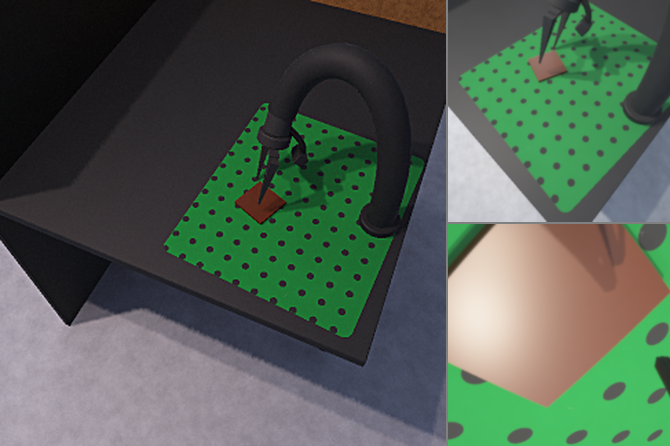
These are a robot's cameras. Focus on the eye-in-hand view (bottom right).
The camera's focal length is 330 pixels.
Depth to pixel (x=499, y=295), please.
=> approximately 4.6 in
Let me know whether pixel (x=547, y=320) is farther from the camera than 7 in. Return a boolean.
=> false
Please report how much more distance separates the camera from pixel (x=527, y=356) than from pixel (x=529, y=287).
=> approximately 0.8 in
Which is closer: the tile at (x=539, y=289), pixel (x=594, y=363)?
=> the tile at (x=539, y=289)
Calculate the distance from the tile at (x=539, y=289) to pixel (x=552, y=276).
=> approximately 0.3 in
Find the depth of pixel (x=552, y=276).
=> approximately 4.7 in
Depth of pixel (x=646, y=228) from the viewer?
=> approximately 5.2 in
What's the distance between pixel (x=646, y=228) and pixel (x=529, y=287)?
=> approximately 2.3 in
